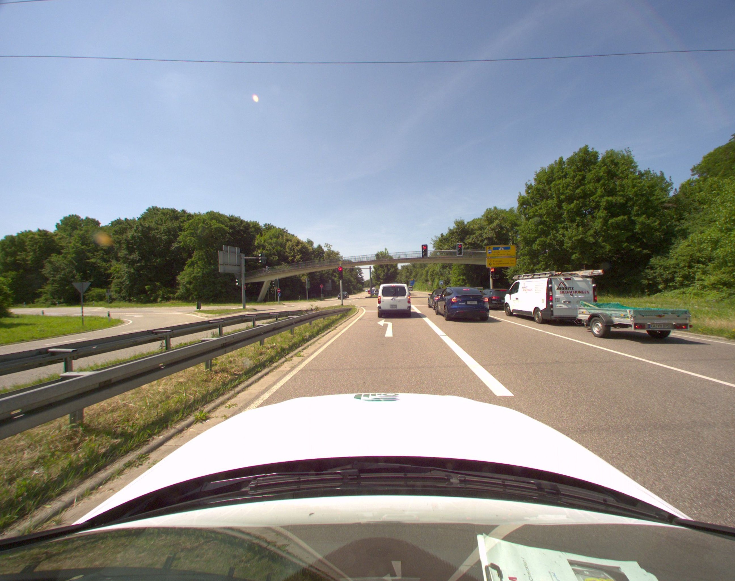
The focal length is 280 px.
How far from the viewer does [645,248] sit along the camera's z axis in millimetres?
22827

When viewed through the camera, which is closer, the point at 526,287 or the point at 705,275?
the point at 526,287

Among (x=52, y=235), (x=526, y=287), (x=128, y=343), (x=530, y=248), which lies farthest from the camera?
(x=52, y=235)

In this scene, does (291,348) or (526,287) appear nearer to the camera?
(291,348)

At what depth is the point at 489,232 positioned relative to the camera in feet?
142

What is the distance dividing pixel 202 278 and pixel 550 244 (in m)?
57.7

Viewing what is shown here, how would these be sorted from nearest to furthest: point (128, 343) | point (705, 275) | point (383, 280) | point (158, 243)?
point (128, 343) < point (705, 275) < point (383, 280) < point (158, 243)

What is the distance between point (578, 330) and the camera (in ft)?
31.6

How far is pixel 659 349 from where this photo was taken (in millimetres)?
6623

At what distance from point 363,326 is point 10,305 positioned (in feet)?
136

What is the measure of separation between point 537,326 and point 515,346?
4527mm

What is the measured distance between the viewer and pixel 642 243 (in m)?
23.0

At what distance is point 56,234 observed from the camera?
230 ft

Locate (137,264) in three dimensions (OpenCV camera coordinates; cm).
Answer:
(-4744, -486, 5560)

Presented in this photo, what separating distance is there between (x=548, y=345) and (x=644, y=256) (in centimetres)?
2674

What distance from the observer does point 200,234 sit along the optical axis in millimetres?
52868

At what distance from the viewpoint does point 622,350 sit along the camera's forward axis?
6.51 m

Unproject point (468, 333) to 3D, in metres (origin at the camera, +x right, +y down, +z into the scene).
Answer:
(3.13, 1.45, 9.00)

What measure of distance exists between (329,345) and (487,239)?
41.3 meters

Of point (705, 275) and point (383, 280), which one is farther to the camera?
point (383, 280)

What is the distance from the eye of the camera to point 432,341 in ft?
26.0

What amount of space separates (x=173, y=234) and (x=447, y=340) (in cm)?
6964

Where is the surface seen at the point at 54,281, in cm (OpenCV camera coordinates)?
(-6564, -155, 5664)
